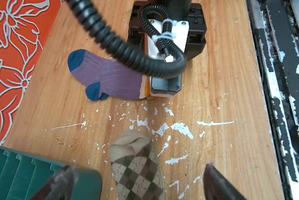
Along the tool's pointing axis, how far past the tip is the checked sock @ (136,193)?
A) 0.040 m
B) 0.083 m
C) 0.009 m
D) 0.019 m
B)

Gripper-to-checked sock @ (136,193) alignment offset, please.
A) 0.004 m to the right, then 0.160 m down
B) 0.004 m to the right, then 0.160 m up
A)

